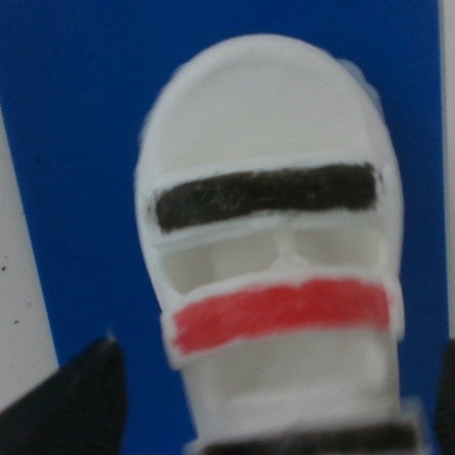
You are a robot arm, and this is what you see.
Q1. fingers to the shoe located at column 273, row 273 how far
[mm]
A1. 38 mm

